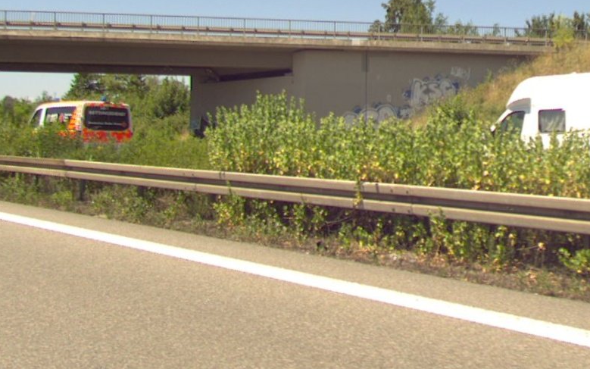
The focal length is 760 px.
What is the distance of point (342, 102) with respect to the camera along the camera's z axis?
42937mm

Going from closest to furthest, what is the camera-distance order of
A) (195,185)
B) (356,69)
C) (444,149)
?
(444,149) → (195,185) → (356,69)

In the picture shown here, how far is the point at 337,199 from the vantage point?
868 cm

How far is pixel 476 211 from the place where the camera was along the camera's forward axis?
282 inches

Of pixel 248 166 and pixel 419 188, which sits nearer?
pixel 419 188

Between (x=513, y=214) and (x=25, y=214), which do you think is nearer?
(x=513, y=214)

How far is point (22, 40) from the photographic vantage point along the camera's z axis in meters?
42.2

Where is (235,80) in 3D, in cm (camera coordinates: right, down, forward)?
(-376, -668, 5063)

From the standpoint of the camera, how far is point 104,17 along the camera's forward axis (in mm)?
42233

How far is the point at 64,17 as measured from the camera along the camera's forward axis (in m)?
42.3

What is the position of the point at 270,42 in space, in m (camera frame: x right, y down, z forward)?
(-1.31, -7.65, 41.91)

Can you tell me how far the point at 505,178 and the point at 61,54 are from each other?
4037 centimetres

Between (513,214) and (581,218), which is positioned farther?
(513,214)

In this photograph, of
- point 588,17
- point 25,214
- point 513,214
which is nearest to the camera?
point 513,214

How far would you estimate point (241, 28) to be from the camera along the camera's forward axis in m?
42.0

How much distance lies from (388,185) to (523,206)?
1932mm

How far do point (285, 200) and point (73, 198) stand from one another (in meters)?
4.99

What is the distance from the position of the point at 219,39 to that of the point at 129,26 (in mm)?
4857

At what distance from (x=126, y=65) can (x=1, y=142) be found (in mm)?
25828

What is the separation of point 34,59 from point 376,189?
130 feet

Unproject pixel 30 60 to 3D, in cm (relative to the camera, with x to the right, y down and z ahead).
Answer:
(-1441, -681, 4412)

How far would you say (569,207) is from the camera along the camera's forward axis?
6296mm

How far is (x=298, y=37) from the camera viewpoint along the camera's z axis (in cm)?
4328
